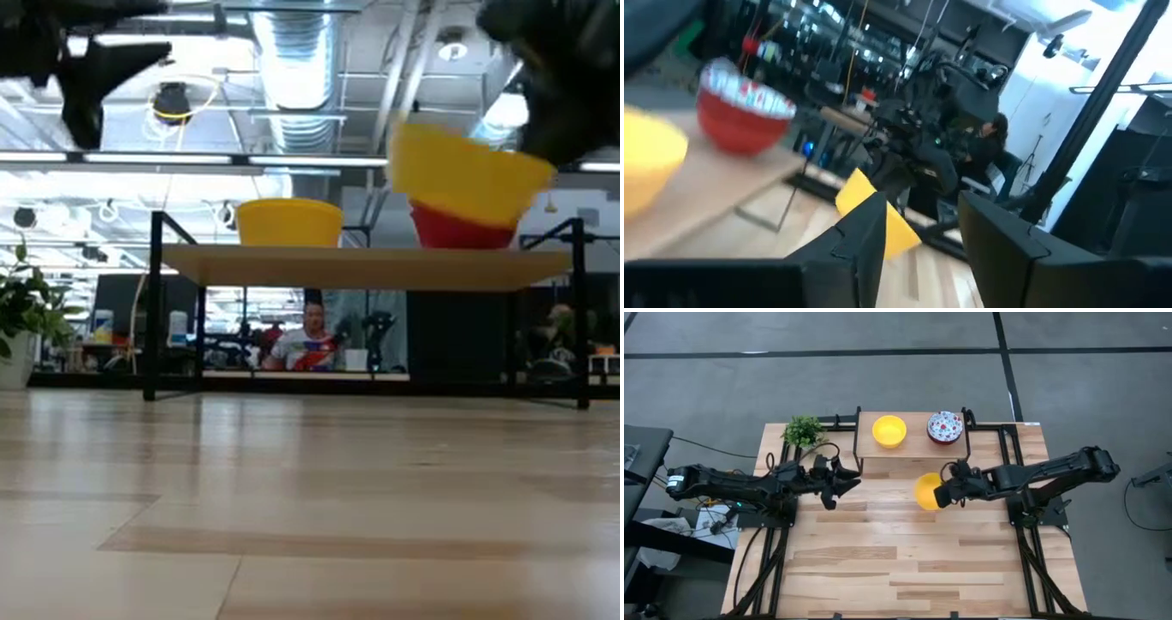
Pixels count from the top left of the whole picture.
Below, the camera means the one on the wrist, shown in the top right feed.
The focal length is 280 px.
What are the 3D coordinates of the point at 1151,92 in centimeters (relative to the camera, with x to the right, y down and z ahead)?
(274.2, -69.7, 299.2)

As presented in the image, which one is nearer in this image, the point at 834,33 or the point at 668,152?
the point at 668,152

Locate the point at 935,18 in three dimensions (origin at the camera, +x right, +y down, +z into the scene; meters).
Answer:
(0.590, -2.242, 4.471)

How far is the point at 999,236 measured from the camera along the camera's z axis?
0.07 m

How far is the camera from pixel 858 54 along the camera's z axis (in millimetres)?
4404

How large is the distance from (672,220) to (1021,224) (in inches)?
10.26

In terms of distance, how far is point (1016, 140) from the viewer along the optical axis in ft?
13.98

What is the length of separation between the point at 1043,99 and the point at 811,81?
3.64 metres

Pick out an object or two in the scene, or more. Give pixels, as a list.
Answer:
- held bowl (898, 235)

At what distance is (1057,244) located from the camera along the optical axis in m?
0.07

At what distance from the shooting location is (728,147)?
339 mm

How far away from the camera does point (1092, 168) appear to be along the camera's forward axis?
275.3 cm

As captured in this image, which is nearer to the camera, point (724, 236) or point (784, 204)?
point (724, 236)

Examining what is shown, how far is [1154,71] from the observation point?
315.0 cm

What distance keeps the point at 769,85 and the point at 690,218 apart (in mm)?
4928

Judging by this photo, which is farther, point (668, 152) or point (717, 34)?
point (717, 34)

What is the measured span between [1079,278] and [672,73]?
509.9 centimetres

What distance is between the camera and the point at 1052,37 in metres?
4.12
